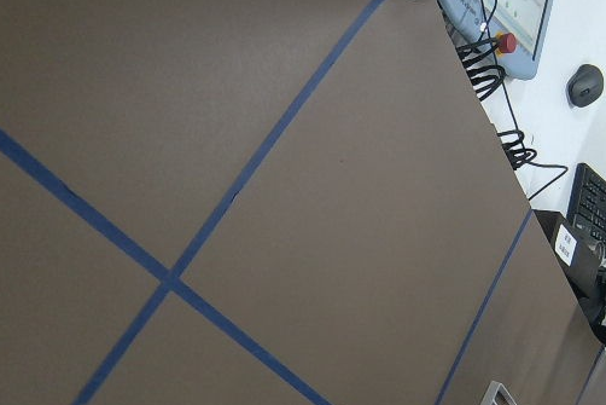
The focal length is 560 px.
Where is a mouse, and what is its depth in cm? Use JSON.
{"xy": [586, 85], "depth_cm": 107.7}
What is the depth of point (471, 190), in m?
0.694
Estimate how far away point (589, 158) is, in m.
1.189
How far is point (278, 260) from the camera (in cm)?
49.1
